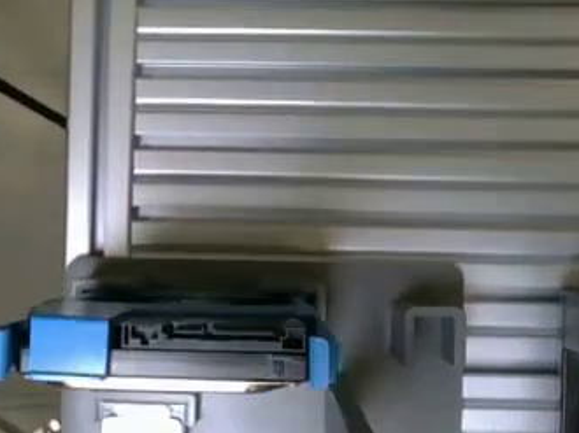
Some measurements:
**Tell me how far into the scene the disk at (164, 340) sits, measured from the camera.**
0.226 meters.

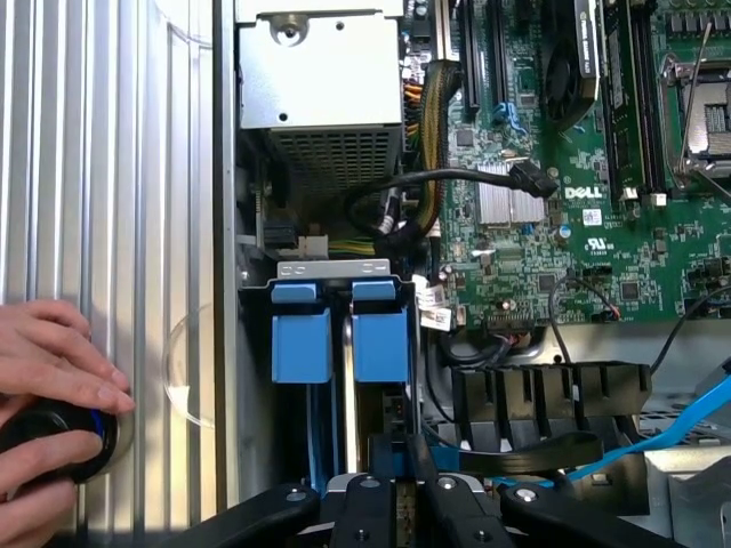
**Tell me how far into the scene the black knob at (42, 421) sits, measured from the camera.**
0.278 meters.

